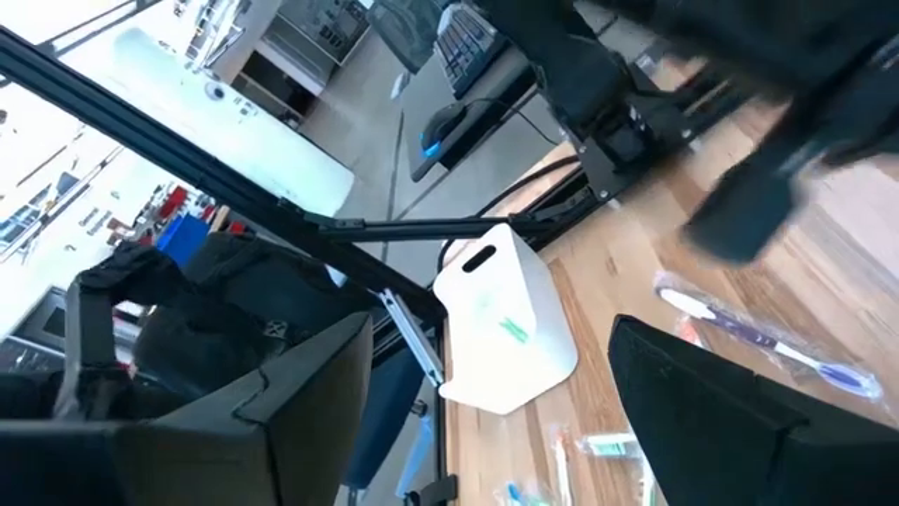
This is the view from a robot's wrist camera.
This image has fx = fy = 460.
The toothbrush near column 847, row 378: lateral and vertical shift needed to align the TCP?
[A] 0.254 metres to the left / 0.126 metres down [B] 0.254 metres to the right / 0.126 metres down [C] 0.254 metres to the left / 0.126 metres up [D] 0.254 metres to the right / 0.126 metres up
B
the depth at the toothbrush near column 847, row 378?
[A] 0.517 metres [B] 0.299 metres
B
